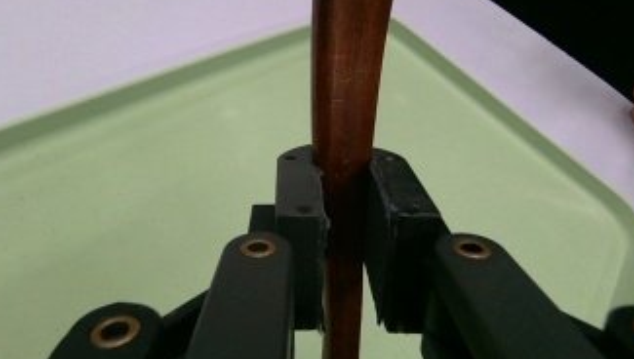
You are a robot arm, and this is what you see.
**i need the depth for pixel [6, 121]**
7.5 inches.

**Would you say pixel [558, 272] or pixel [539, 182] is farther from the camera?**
Pixel [539, 182].

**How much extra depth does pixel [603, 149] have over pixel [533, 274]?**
4.8 inches.

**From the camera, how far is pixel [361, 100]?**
3.6 inches.

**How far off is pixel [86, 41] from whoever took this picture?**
9.4 inches.

